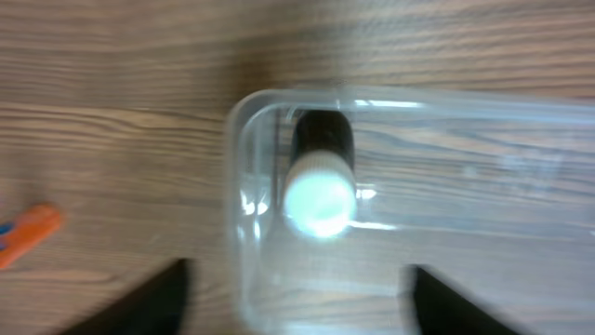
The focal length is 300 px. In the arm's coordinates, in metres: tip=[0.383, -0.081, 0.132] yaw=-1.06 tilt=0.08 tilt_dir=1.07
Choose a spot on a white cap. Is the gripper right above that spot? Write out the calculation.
White cap: pixel (319, 194)
Where the gripper would land: (299, 228)
Error right in the image ≈ 0.007 m
Error up in the image ≈ 0.015 m
Image right, in the arm's axes = (cos(yaw), sin(yaw)) = (cos(-1.06), sin(-1.06)) = (0.489, -0.872)
Image up, in the arm's axes = (-sin(yaw), cos(yaw)) = (0.872, 0.489)
Move = error right · image right + error up · image up = 0.007 · (0.489, -0.872) + 0.015 · (0.872, 0.489) = (0.017, 0.001) m
Goal = tip + move = (0.383, -0.081) + (0.017, 0.001) = (0.400, -0.080) m
Distance to move = √(0.017² + 0.001²) = 0.017 m
Lined up (within 0.02 m)? 0.017 < 0.02, so yes
